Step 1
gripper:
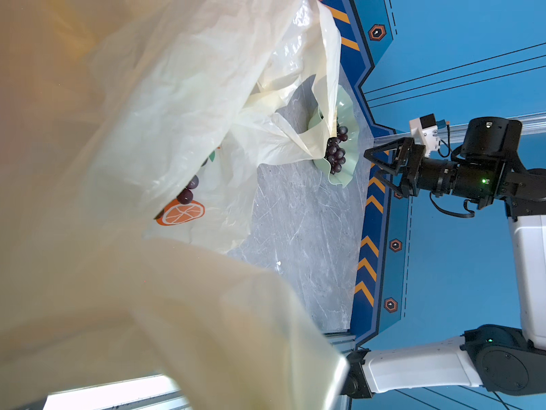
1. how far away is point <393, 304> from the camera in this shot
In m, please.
0.774
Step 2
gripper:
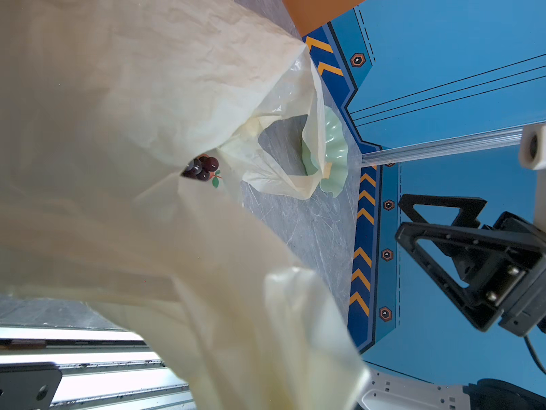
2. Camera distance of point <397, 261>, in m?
0.831
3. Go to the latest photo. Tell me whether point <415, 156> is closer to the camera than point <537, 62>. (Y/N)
N
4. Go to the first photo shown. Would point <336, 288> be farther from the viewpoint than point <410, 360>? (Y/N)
Y
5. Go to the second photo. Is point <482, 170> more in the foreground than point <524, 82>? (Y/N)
N
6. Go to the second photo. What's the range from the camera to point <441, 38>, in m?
0.572
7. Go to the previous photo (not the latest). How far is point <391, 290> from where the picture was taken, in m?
0.790
